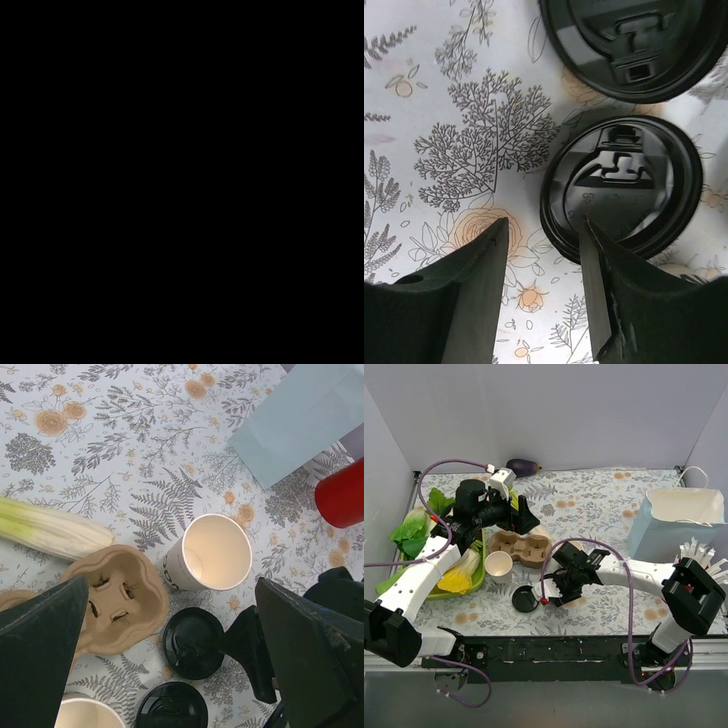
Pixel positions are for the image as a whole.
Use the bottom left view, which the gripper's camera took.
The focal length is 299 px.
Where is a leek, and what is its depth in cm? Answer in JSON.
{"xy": [13, 519], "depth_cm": 33.4}
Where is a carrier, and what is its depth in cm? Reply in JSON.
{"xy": [116, 599], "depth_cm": 35.3}
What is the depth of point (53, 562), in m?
0.37
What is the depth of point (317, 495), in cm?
56.6
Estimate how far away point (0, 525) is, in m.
0.33
